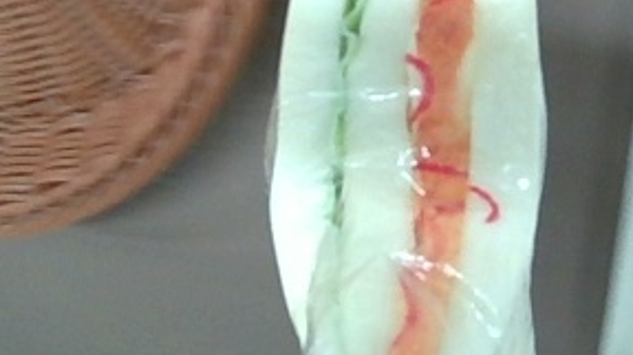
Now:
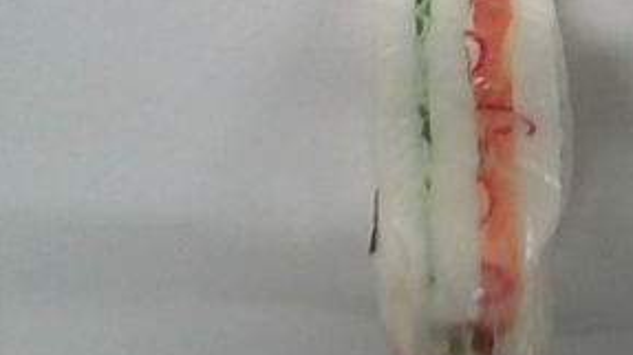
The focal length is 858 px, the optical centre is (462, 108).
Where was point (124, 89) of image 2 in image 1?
out of view
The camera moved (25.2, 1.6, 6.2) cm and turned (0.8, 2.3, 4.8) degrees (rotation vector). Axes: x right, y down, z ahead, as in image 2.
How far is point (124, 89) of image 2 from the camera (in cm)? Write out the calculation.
Match in image 1: out of view, so can't triangulate
Depth ≈ 29.8 cm
